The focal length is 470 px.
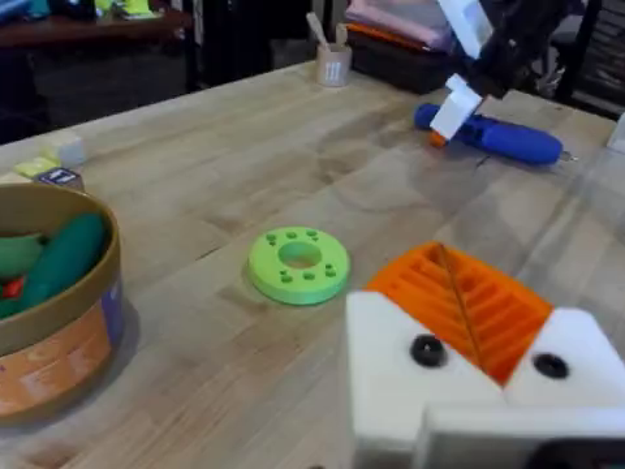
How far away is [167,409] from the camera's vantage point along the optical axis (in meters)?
0.305

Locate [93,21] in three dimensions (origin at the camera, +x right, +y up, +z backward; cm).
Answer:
(-64.0, 62.1, -140.4)

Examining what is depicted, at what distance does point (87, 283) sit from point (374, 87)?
0.688m

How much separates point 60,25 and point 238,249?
124.7cm

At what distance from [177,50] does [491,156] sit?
311.1 cm

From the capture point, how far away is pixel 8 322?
229 mm

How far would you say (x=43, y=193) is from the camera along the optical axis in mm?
327

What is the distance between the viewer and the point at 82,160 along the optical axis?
541 mm

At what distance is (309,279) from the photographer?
39.9cm

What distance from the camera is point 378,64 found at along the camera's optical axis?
85.6cm

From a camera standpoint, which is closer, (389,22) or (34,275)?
(34,275)

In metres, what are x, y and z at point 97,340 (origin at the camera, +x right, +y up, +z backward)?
(-0.128, -0.063, -0.285)

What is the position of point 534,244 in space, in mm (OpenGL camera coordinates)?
(235, -10, -497)

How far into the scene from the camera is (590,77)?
5.423ft

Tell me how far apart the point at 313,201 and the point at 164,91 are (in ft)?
8.228

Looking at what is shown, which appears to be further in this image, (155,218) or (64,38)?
(64,38)

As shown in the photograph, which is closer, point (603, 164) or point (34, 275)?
point (34, 275)

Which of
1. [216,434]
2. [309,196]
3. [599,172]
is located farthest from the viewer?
[599,172]

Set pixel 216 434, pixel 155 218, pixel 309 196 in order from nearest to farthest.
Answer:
pixel 216 434 < pixel 155 218 < pixel 309 196

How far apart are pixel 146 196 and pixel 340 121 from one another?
0.325 meters

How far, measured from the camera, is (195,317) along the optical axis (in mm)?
372

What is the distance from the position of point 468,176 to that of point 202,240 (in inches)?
13.78

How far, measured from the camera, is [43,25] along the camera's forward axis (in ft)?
4.343
